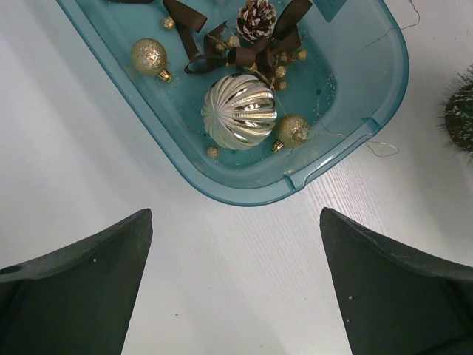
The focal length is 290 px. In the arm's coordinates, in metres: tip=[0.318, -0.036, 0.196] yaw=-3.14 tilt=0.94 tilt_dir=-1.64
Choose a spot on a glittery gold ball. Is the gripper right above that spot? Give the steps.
Glittery gold ball: pixel (212, 151)
Where the gripper would land: (225, 205)
Error right in the picture ≈ -0.012 m
Error up in the picture ≈ 0.059 m
Picture right, in the arm's axes = (cos(yaw), sin(yaw)) = (cos(-3.14), sin(-3.14)) = (-1.000, -0.002)
Picture up, in the arm's axes = (-sin(yaw), cos(yaw)) = (0.002, -1.000)
Move = error right * picture right + error up * picture up = -0.012 * (-1.000, -0.002) + 0.059 * (0.002, -1.000) = (0.012, -0.059) m
New position = tip + move = (0.318, -0.036) + (0.012, -0.059) = (0.330, -0.095) m
Length of the move = sqrt(0.012^2 + (-0.059)^2) = 0.060 m
Lined up (within 0.02 m)? 0.060 >= 0.02, so no
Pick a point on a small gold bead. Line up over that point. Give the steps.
Small gold bead: pixel (168, 21)
Where the gripper would land: (225, 205)
Error right in the picture ≈ -0.062 m
Error up in the picture ≈ 0.203 m
Picture right, in the arm's axes = (cos(yaw), sin(yaw)) = (cos(-3.14), sin(-3.14)) = (-1.000, -0.002)
Picture up, in the arm's axes = (-sin(yaw), cos(yaw)) = (0.002, -1.000)
Move = error right * picture right + error up * picture up = -0.062 * (-1.000, -0.002) + 0.203 * (0.002, -1.000) = (0.062, -0.203) m
New position = tip + move = (0.318, -0.036) + (0.062, -0.203) = (0.380, -0.239) m
Length of the move = sqrt(0.062^2 + (-0.203)^2) = 0.212 m
Already lined up (within 0.02 m)? 0.212 >= 0.02, so no
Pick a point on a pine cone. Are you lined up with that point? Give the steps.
Pine cone: pixel (256, 20)
Where the gripper would land: (225, 205)
Error right in the picture ≈ 0.034 m
Error up in the picture ≈ 0.194 m
Picture right, in the arm's axes = (cos(yaw), sin(yaw)) = (cos(-3.14), sin(-3.14)) = (-1.000, -0.002)
Picture up, in the arm's axes = (-sin(yaw), cos(yaw)) = (0.002, -1.000)
Move = error right * picture right + error up * picture up = 0.034 * (-1.000, -0.002) + 0.194 * (0.002, -1.000) = (-0.034, -0.194) m
New position = tip + move = (0.318, -0.036) + (-0.034, -0.194) = (0.284, -0.230) m
Length of the move = sqrt((-0.034)^2 + (-0.194)^2) = 0.197 m
Lined up (within 0.02 m)? 0.197 >= 0.02, so no
